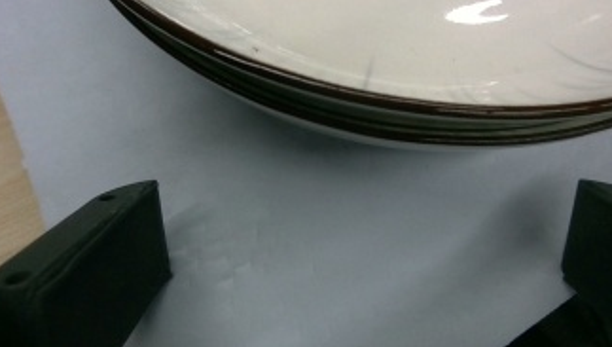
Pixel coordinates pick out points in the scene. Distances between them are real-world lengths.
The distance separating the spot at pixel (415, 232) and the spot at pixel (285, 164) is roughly 1.5 inches.
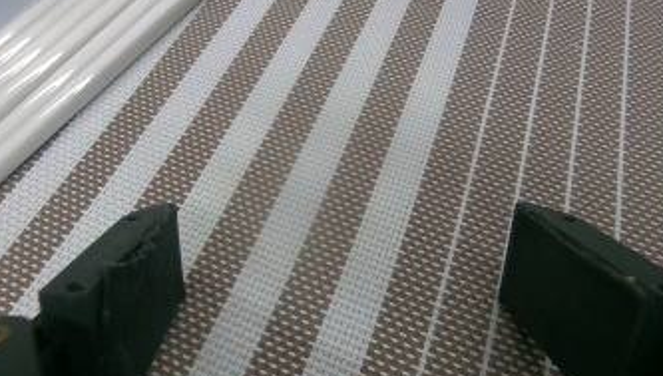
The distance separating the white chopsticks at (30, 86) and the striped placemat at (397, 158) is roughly 4.4 inches.
